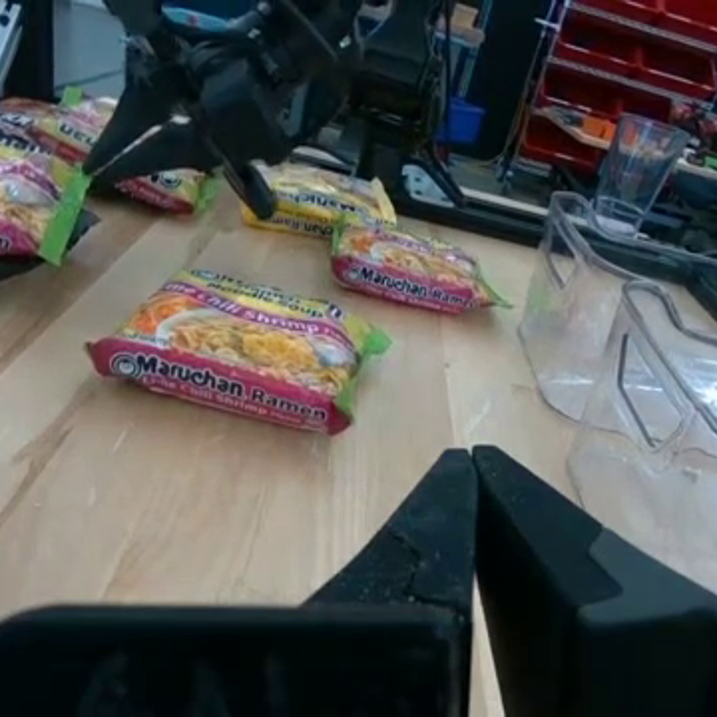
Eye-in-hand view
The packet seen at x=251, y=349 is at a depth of 0.325 metres.
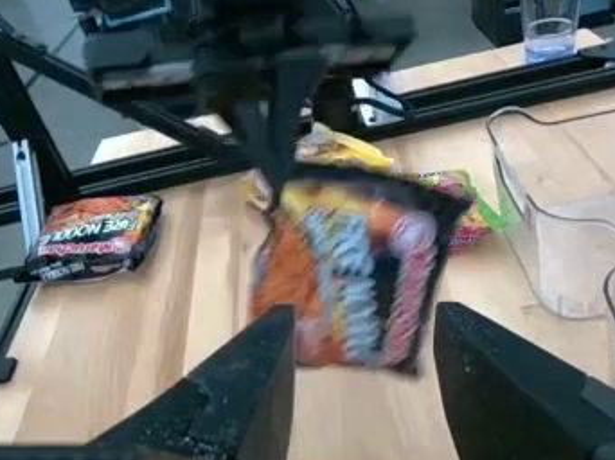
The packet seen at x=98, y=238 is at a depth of 0.615 metres.
